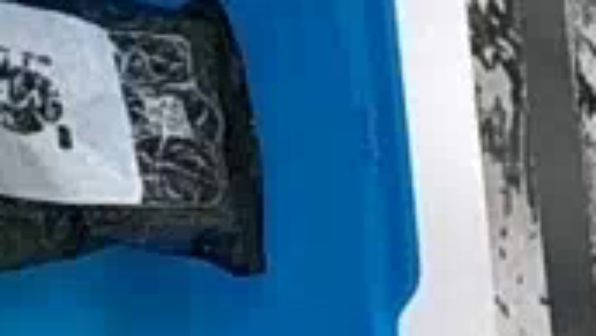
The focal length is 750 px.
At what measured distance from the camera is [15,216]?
18.6 centimetres

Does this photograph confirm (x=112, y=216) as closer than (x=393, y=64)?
Yes

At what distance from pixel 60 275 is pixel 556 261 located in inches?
82.65

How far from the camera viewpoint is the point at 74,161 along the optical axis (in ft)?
0.634

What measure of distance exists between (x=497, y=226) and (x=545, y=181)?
34.2 cm

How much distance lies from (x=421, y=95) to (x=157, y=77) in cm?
19.8

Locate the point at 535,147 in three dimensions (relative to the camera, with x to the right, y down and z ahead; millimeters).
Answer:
(675, -56, 2198)

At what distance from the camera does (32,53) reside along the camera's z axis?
19.6 cm

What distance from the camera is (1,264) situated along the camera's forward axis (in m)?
0.189

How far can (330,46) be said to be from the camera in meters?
0.236

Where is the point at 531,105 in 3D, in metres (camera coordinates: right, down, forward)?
(0.669, -0.176, 2.220)

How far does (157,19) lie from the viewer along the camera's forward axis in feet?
0.757

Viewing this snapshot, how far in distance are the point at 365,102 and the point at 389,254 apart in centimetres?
4.7

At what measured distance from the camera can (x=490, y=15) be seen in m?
2.138

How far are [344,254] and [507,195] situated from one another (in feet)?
6.164

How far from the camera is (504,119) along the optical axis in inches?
82.20

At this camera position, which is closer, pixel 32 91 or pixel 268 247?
pixel 32 91

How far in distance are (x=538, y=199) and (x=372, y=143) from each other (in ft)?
6.675

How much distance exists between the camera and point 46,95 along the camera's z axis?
0.194 m

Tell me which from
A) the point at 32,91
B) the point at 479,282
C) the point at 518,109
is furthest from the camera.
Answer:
the point at 518,109

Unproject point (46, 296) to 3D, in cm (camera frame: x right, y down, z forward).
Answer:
(-7.8, 4.0, 22.7)

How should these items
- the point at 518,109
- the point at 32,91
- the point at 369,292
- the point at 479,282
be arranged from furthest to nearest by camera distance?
the point at 518,109, the point at 479,282, the point at 369,292, the point at 32,91

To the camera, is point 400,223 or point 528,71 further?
point 528,71
